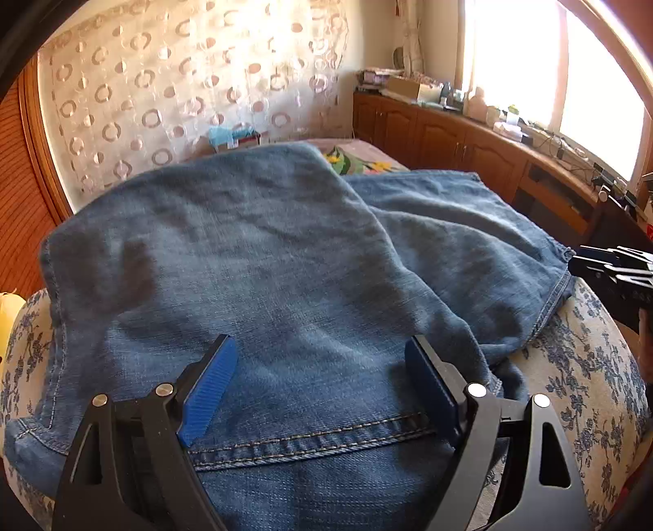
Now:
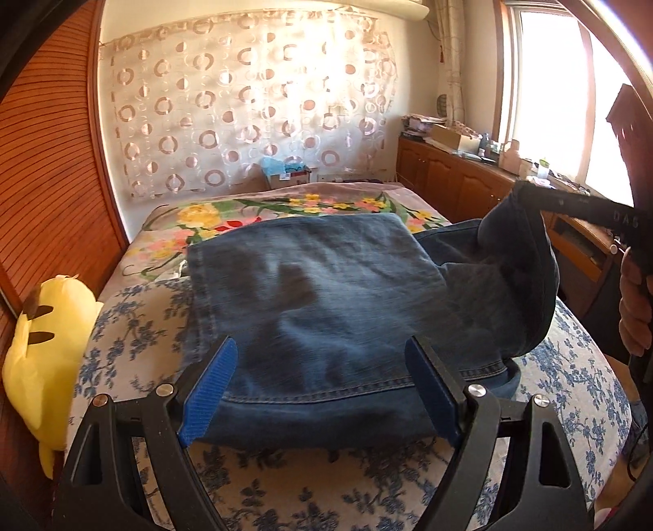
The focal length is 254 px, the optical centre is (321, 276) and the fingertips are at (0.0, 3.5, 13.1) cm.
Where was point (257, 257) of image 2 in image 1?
[97, 237]
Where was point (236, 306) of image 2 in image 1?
[81, 309]
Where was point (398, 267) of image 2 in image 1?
[307, 218]
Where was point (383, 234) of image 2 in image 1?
[282, 171]
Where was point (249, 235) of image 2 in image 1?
[95, 209]
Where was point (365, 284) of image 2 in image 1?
[246, 252]
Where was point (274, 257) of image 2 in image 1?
[116, 233]
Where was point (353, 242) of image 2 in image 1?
[232, 189]
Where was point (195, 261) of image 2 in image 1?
[45, 256]
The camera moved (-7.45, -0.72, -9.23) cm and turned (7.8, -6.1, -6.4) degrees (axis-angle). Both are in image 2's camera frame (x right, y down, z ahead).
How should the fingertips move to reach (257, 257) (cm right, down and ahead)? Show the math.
Match in image 1: (97, 237)
Lens distortion: too large to triangulate
Depth by eye: about 23.1 cm
Right of the camera = (x - centre x) * depth / focal length = (257 - 321) * 23.1 / 254 = -5.8 cm
Down from the camera = (y - centre y) * depth / focal length = (257 - 276) * 23.1 / 254 = -1.7 cm
From the fingertips = (right, down, depth) - fingertips = (-5.8, -1.7, 23.1) - (0.0, 3.5, 13.1) = (-5.8, -5.2, 10.0) cm
Would the fingertips close on that exact spot? no
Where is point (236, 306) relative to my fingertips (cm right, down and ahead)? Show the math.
Match in image 1: (81, 309)
Lens distortion: too large to triangulate
Depth by eye: about 20.6 cm
Right of the camera: about -7.2 cm
Down from the camera: about 2.6 cm
From the fingertips = (right, down, depth) - fingertips = (-7.2, 2.6, 20.6) - (0.0, 3.5, 13.1) = (-7.2, -0.9, 7.5) cm
Would the fingertips close on that exact spot? no
